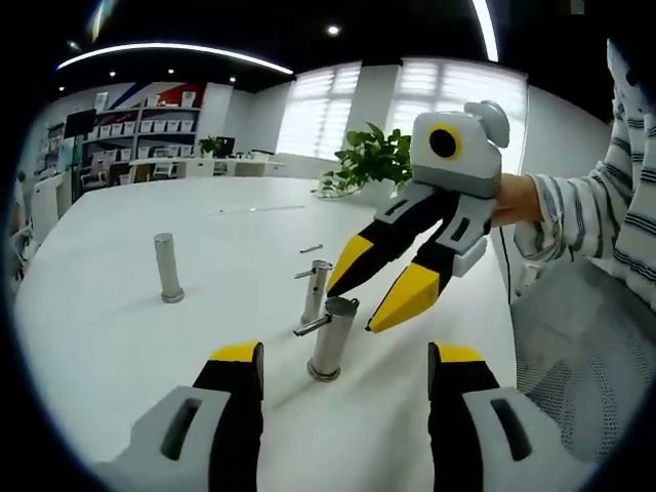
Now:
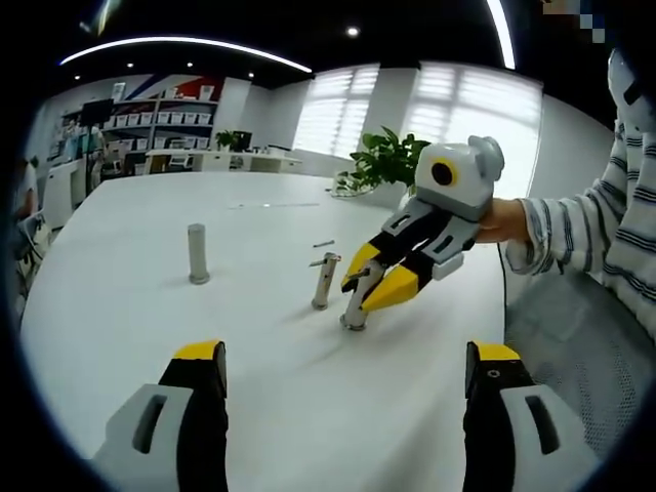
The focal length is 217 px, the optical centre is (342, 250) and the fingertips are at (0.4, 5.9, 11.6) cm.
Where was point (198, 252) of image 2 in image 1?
[168, 265]
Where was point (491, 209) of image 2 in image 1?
[500, 186]
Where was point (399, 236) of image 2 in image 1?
[396, 224]
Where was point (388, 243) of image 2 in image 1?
[383, 234]
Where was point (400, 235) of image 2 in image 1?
[397, 222]
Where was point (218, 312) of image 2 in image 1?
[193, 333]
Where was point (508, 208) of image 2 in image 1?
[519, 185]
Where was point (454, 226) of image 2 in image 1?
[466, 206]
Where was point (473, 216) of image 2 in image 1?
[485, 193]
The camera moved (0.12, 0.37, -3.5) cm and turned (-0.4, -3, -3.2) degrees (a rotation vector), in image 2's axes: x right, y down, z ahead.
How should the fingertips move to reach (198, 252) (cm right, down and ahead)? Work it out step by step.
Same point in image 1: (168, 265)
Lens distortion: too large to triangulate
Depth: about 19.4 cm
Right of the camera: about -15.3 cm
Down from the camera: about 0.2 cm
From the fingertips = (right, down, depth) - fingertips = (-15.3, 0.2, 19.4) - (0.4, 5.9, 11.6) = (-15.7, -5.7, 7.8) cm
Would the fingertips close on that exact spot? no
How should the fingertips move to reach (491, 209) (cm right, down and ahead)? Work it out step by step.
Same point in image 1: (500, 186)
Lens distortion: too large to triangulate
Depth: about 18.4 cm
Right of the camera: about 15.5 cm
Down from the camera: about -4.2 cm
From the fingertips = (right, down, depth) - fingertips = (15.5, -4.2, 18.4) - (0.4, 5.9, 11.6) = (15.1, -10.1, 6.8) cm
Would the fingertips close on that exact spot? no
